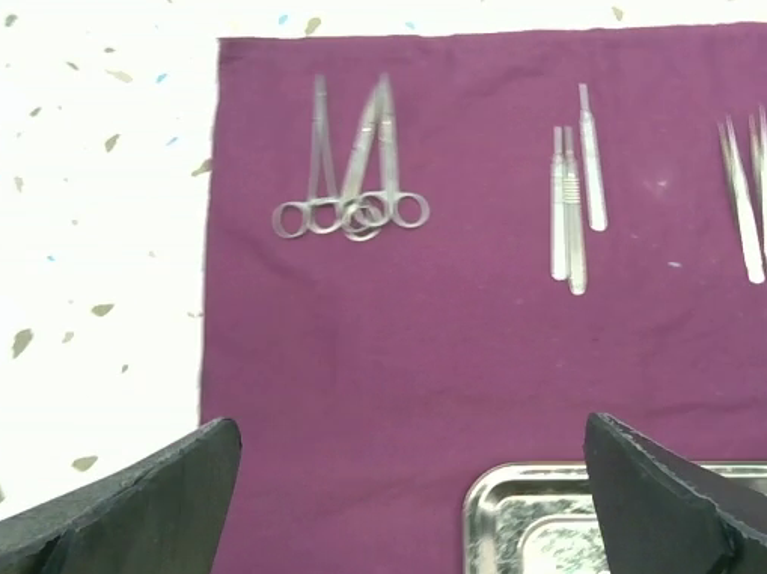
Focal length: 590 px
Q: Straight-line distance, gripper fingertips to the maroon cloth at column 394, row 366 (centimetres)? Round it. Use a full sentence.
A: The maroon cloth at column 394, row 366 is located 26 centimetres from the end effector's fingertips.
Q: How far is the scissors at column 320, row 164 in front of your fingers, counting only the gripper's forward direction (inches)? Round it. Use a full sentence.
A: Measured along the approach axis, the fingertips are short of the scissors at column 320, row 164 by 12 inches.
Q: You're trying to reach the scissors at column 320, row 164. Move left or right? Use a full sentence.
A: To grasp the scissors at column 320, row 164, the jaws have to slide left.
